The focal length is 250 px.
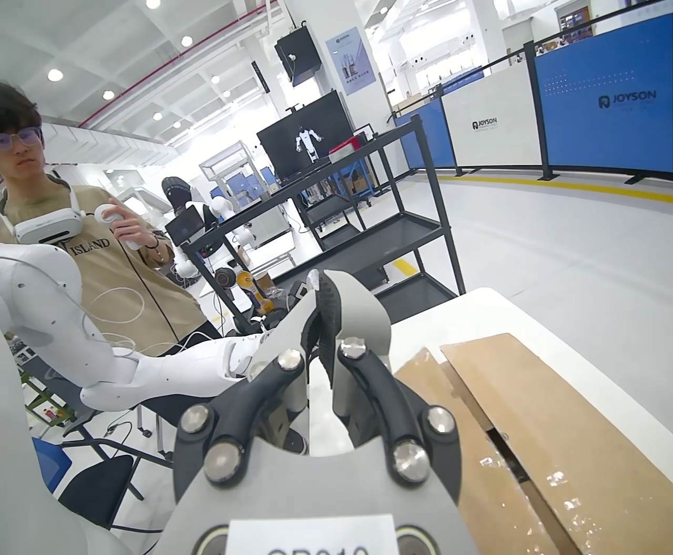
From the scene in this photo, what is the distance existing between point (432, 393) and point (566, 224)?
73.80 inches

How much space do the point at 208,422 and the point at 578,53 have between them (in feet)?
8.698

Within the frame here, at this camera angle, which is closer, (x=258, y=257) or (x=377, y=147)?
(x=377, y=147)

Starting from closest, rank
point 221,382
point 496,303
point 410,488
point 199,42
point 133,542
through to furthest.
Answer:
point 410,488, point 221,382, point 496,303, point 133,542, point 199,42

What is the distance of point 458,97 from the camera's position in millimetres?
2492

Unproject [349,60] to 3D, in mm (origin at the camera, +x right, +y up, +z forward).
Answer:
(280, 2894, 3264)

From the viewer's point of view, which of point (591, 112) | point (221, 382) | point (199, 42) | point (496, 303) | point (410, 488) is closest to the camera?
point (410, 488)

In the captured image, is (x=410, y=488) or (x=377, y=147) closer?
(x=410, y=488)

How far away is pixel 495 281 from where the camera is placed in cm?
142.1

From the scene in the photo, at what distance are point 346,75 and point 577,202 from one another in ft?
10.336

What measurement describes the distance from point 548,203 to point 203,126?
5632 mm

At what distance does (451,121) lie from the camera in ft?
8.945

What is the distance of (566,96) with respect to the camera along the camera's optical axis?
1.637 metres

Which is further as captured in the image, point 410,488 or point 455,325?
point 455,325

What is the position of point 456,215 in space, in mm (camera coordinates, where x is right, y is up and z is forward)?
(1144, 528, 2236)

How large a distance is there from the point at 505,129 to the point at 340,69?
7.618 ft

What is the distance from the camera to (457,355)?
396 mm

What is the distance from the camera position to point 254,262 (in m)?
1.957

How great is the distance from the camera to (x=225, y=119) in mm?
4822

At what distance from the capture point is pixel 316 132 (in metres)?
3.453

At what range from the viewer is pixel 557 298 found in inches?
45.77

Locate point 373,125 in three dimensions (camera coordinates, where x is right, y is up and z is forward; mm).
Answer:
(633, 2135, 3555)

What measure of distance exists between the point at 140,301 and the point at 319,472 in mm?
882
